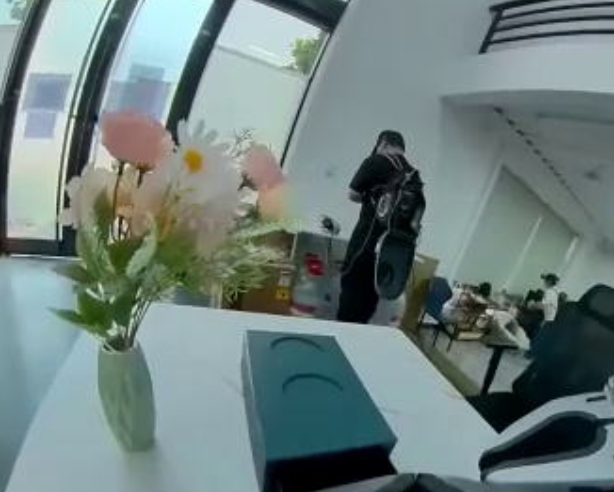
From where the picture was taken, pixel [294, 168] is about 272 centimeters away.
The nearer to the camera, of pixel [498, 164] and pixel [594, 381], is pixel [594, 381].
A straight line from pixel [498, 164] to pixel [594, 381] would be 323 centimeters long.
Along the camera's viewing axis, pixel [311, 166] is 274 centimeters out.
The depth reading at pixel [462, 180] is 312 centimeters.
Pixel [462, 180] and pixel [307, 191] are 182 centimeters apart.
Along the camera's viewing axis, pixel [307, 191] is 278 centimeters out.
